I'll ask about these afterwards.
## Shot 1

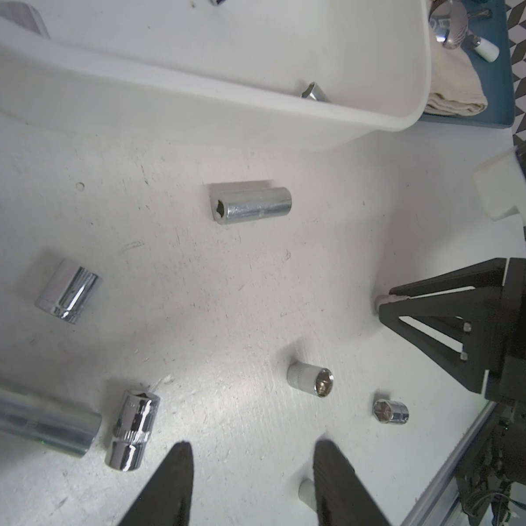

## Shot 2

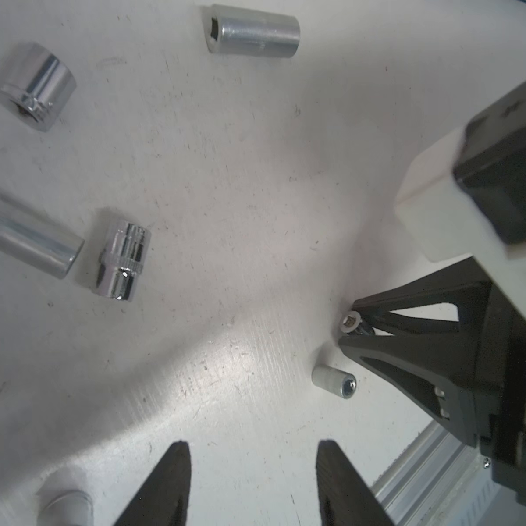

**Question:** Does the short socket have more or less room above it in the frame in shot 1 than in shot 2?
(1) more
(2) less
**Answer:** (1) more

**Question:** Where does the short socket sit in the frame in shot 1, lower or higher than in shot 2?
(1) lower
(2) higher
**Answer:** (1) lower

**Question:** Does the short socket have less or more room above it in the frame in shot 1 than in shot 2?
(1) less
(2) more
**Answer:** (2) more

